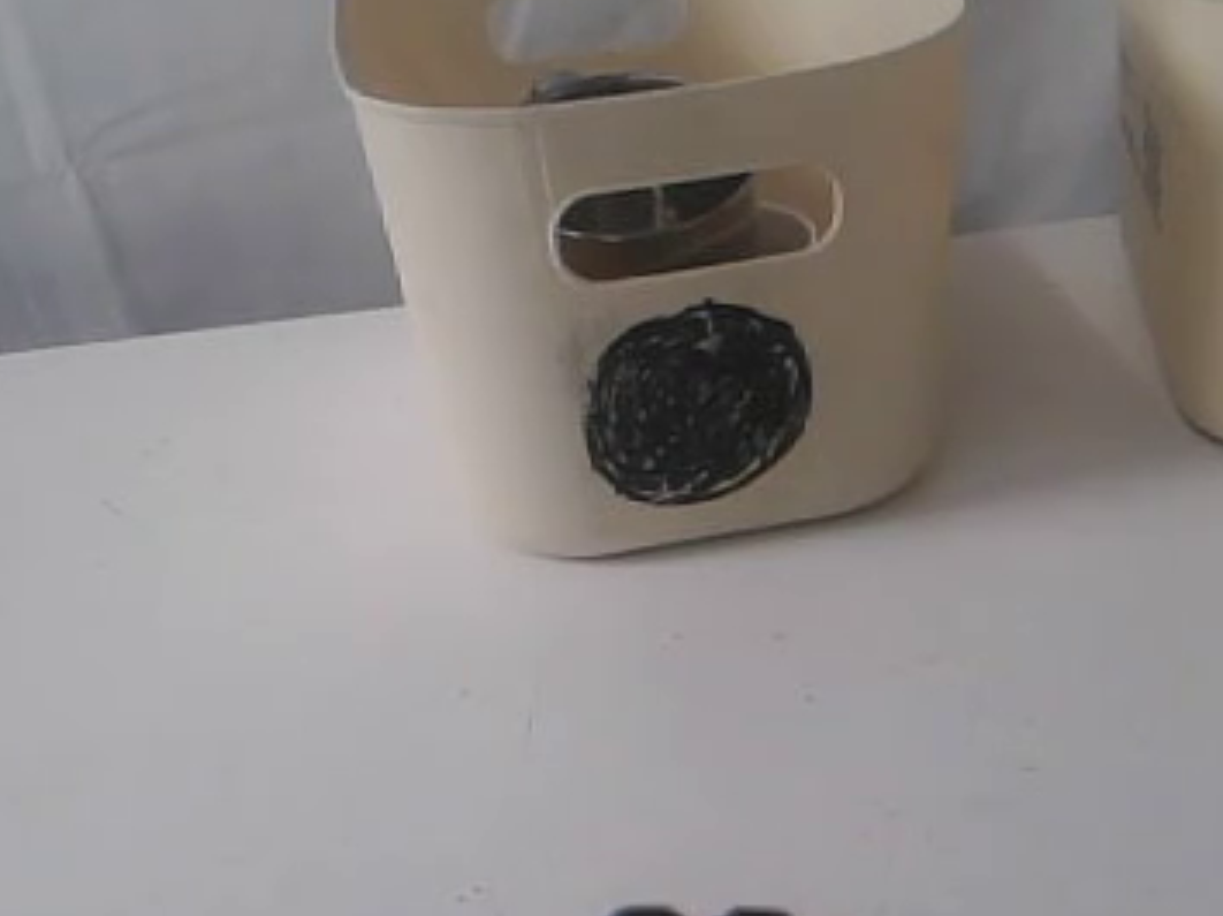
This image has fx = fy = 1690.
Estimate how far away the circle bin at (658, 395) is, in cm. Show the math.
Actual size ~ 15.6 cm
Edges: (399, 259), (950, 184)
Size in pixels = sqrt((950 - 399)**2 + (259 - 184)**2) = 556 px
Depth = focal length * actual size / size in pixels = 1690 * 15.6 / 556 = 47.4 cm
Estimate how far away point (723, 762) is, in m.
0.435
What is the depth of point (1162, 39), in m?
0.487
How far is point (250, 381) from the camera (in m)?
0.666
